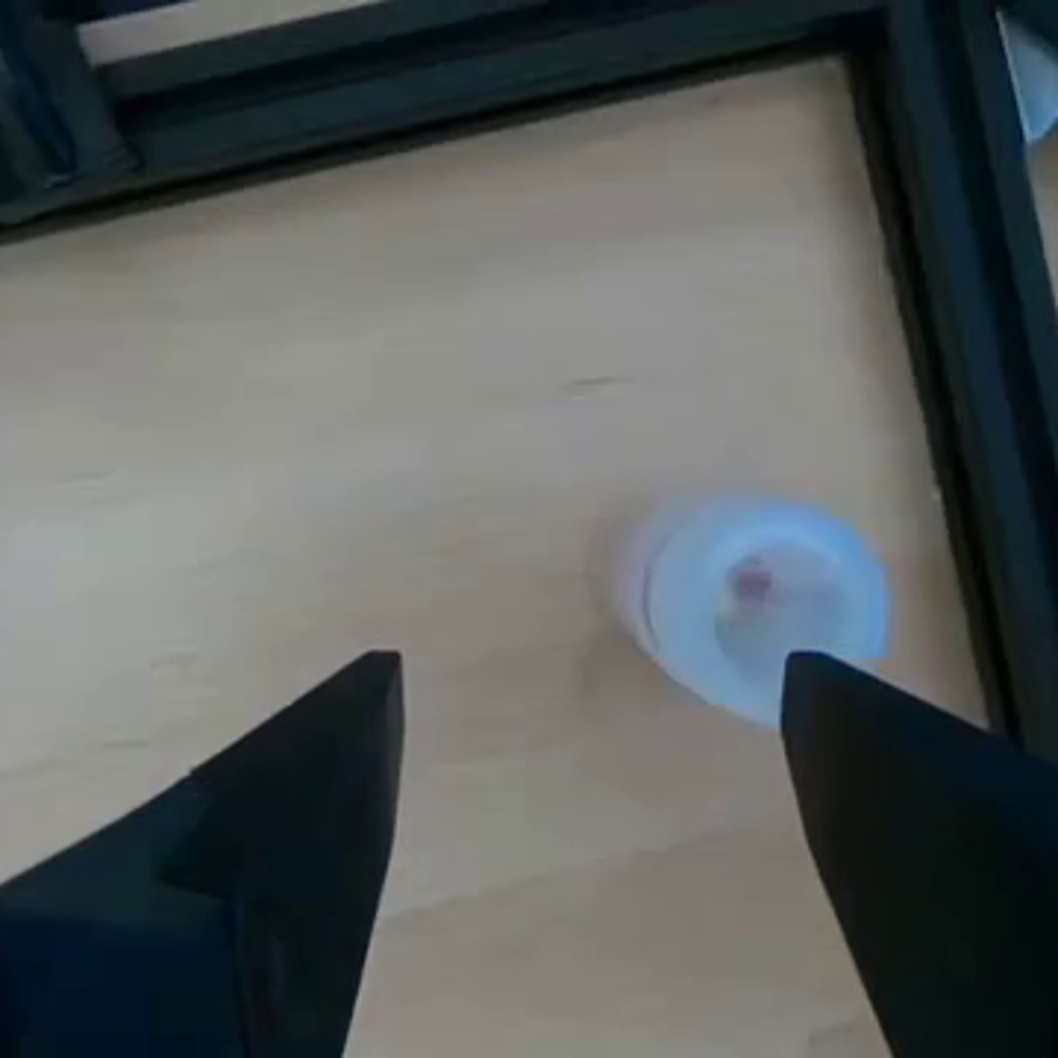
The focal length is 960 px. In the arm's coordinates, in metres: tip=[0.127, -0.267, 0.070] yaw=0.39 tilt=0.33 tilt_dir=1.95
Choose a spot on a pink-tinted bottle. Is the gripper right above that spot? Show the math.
Pink-tinted bottle: at (753, 598)
Where the gripper would land: (569, 613)
Offset right in the image ≈ 0.023 m
Offset up in the image ≈ 0.008 m
Image right, in the arm's axes = (cos(yaw), sin(yaw)) = (cos(0.39), sin(0.39)) = (0.925, 0.380)
Image up, in the arm's axes = (-sin(yaw), cos(yaw)) = (-0.380, 0.925)
Move = offset right × image right + offset up × image up = 0.023 × (0.925, 0.380) + 0.008 × (-0.380, 0.925) = (0.018, 0.016) m
New position = tip + move = (0.127, -0.267) + (0.018, 0.016) = (0.145, -0.251) m
Distance to move = √(0.018² + 0.016²) = 0.024 m
Lined up (within 0.02 m)? 0.024 ≥ 0.02, so no
